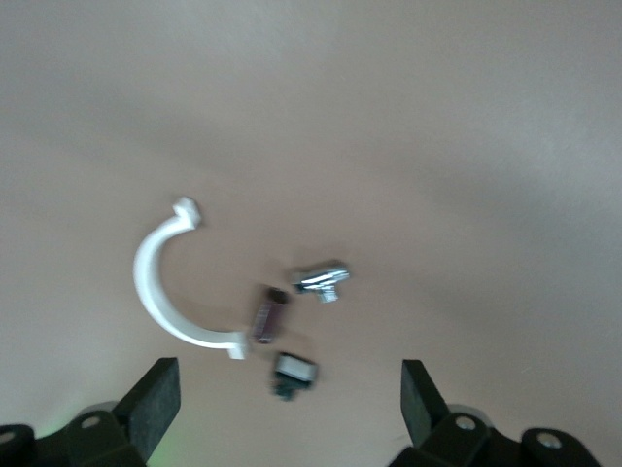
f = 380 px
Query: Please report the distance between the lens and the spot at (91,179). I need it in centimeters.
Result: 41.3 centimetres
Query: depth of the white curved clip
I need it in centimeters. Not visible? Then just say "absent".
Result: 45.2 centimetres
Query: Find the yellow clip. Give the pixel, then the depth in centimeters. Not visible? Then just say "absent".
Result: absent
